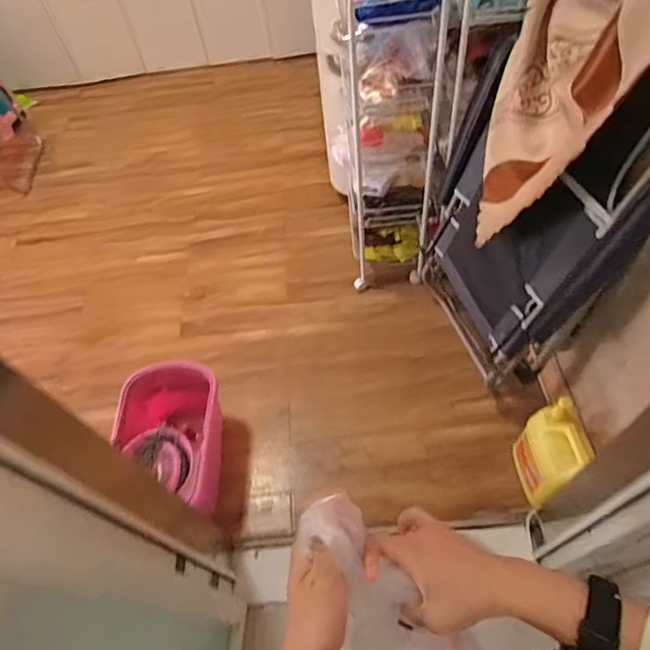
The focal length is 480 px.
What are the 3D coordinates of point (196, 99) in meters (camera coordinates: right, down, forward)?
(-0.686, -1.205, 2.560)

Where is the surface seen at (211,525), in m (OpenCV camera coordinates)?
(-0.289, 0.511, 1.224)

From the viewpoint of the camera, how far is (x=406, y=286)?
5.547ft

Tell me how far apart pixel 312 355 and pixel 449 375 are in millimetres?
468

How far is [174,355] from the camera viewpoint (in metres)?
1.687

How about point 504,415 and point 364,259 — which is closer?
point 504,415

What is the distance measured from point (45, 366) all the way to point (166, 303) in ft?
1.499

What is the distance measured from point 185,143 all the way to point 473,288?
5.573 ft

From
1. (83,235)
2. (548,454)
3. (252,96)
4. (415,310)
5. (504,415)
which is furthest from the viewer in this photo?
(252,96)

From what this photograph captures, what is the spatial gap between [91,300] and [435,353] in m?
1.262

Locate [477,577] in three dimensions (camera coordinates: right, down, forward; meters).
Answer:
(0.133, 0.219, 0.418)

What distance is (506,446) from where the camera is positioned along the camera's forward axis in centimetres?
142.6

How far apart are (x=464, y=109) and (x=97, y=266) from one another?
4.752 feet

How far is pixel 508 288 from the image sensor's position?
119.6 centimetres

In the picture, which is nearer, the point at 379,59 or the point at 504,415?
the point at 379,59

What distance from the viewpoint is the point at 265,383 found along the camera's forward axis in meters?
1.633

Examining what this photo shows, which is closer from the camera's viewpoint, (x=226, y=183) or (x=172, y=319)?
(x=172, y=319)

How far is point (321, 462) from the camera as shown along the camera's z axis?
1445 millimetres

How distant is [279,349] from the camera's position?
66.87 inches

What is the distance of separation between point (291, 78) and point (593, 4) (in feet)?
6.164

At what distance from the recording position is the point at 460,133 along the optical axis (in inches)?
51.16

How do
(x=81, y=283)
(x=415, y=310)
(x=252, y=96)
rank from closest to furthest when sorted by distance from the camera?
1. (x=415, y=310)
2. (x=81, y=283)
3. (x=252, y=96)

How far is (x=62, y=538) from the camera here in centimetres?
70.3
